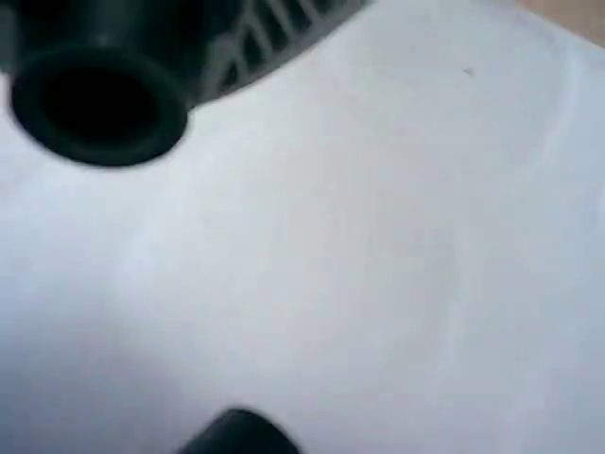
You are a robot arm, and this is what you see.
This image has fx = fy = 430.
In camera coordinates, the surface at [551, 30] has a depth of 13.7 centimeters.
The camera is separated from the surface at [601, 85] by 14.4 centimeters.
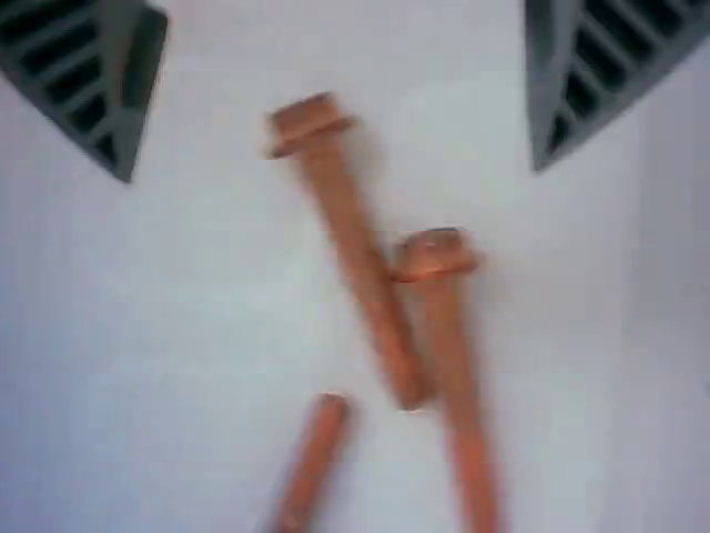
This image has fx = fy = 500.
In camera coordinates, the sheet at [144, 333] has a depth of 24.5 centimeters.
The camera is separated from the surface at [525, 313] by 24.1 centimeters.
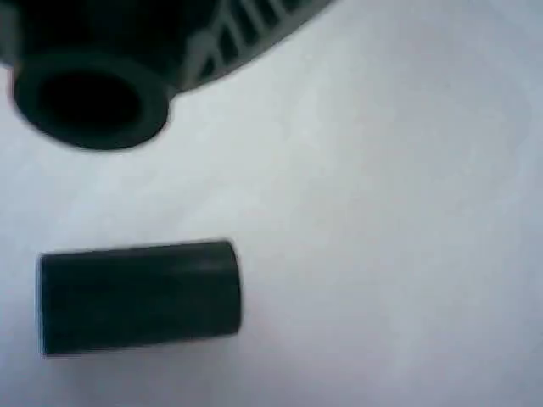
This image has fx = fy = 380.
In camera coordinates, the surface at [540, 171] has a depth of 19.0 centimeters.
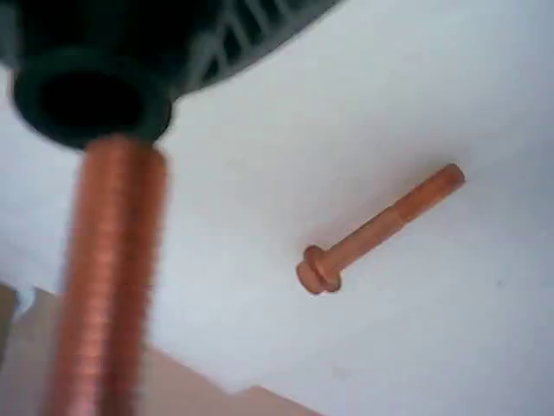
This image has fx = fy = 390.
In camera coordinates, the surface at [519, 386] has a depth of 22.2 centimeters.
